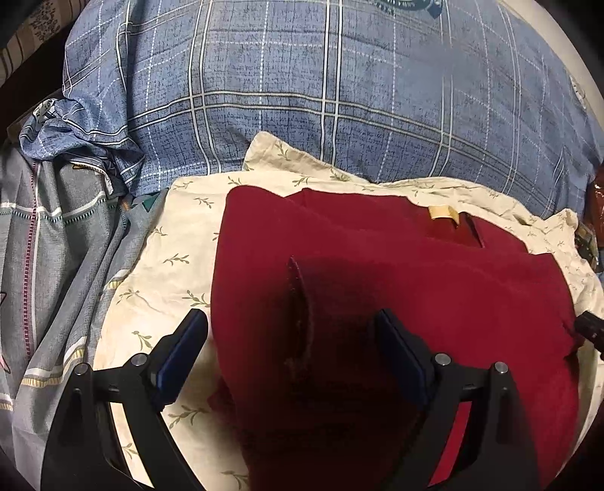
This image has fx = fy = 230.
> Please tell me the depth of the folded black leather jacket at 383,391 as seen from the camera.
I don't see the folded black leather jacket anywhere in the frame.
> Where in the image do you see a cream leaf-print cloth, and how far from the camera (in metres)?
170,264, 0.164 meters
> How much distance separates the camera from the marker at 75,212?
The camera can't see the marker from here.
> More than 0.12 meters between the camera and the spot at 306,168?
yep
